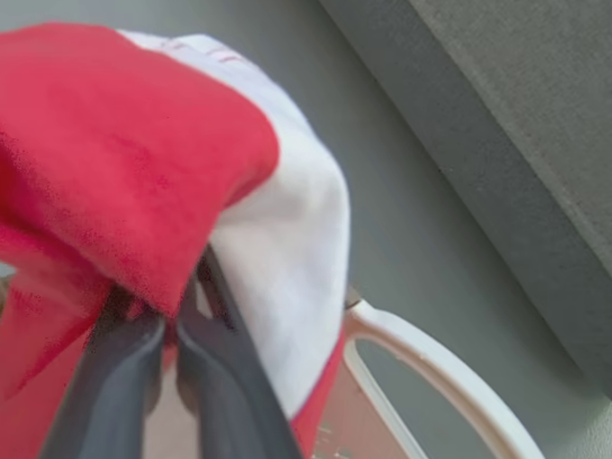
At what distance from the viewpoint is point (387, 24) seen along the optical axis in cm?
35.0

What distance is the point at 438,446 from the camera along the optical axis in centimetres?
40.0

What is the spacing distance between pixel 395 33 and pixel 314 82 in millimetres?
124

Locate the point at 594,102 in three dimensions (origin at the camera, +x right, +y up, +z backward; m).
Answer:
(0.133, 0.061, -0.301)

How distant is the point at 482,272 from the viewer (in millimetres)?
458

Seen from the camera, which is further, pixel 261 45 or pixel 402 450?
pixel 261 45

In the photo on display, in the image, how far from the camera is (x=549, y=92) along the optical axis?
12.25 inches

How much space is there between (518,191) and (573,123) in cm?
4.9

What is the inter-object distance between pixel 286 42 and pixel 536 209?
237mm

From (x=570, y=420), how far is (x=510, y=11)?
312 millimetres

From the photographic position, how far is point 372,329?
0.179 metres

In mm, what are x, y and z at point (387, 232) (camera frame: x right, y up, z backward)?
(58, -1, -442)

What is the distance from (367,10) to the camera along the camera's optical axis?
0.355m

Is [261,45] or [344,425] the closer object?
[344,425]

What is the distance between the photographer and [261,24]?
462mm

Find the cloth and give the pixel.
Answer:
(83,158)

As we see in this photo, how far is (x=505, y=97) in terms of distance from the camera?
32.6 cm

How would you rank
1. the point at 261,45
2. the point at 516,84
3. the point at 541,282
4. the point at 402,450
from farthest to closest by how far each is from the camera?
1. the point at 261,45
2. the point at 541,282
3. the point at 516,84
4. the point at 402,450
